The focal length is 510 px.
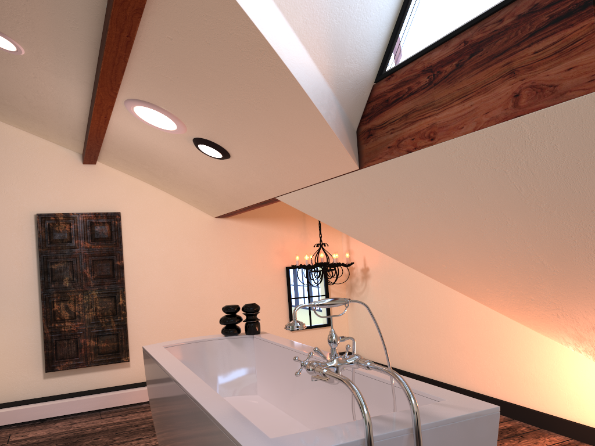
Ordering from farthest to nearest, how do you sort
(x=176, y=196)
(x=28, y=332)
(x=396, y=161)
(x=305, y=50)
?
1. (x=176, y=196)
2. (x=28, y=332)
3. (x=396, y=161)
4. (x=305, y=50)

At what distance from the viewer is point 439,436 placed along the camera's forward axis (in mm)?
1533

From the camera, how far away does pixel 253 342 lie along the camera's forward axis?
3390 mm

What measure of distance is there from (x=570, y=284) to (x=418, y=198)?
693 millimetres

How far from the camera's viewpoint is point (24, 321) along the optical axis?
13.5 ft

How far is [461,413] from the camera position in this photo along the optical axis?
5.16ft

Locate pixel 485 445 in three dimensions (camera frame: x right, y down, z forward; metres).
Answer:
(0.59, 0.64, 1.62)

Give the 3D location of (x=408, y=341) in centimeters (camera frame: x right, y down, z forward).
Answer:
(96, 84, 443)

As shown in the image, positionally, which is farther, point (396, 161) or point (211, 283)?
point (211, 283)

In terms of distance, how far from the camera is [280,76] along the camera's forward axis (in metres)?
1.96

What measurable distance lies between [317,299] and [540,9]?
3.92 m

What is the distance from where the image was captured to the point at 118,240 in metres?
4.40

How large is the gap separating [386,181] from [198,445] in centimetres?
137

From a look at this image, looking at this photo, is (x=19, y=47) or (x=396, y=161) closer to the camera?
(x=396, y=161)

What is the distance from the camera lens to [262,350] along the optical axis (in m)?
3.24

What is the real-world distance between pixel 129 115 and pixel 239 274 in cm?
220

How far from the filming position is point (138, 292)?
4498 millimetres

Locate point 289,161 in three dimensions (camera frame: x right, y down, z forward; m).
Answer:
(-0.04, -0.44, 2.73)

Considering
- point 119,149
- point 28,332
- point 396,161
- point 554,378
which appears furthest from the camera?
point 28,332

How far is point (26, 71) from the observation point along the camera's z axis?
2859mm

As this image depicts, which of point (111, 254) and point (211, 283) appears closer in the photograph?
point (111, 254)

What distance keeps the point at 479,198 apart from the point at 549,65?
601 millimetres

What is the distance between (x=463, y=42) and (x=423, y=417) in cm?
128
